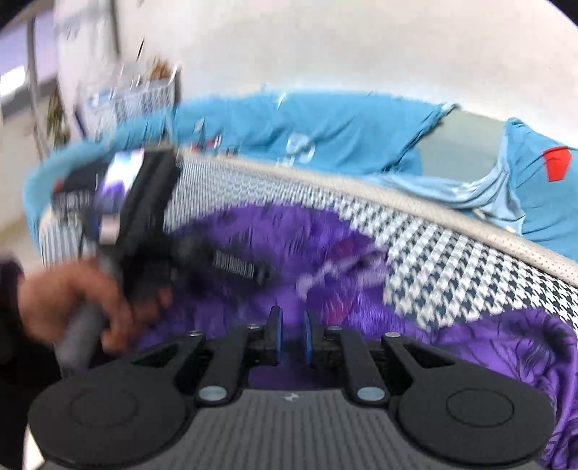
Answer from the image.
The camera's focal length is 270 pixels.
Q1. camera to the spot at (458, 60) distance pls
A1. About 30.8 centimeters.

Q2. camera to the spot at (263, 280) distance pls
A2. About 23.1 centimeters.

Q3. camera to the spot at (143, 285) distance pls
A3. About 21.5 centimeters.

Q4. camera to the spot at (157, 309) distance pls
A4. About 22.7 centimeters.

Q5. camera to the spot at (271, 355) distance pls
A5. About 8.8 centimeters.

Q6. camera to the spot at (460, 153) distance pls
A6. About 32.9 centimeters.

